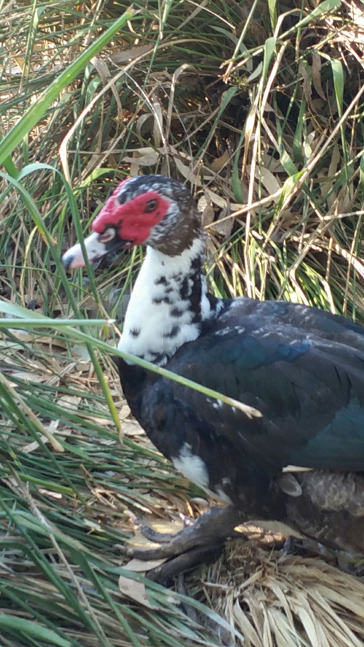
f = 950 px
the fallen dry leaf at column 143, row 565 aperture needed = 1.2 centimeters.
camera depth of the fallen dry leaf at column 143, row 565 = 92.2 centimeters.
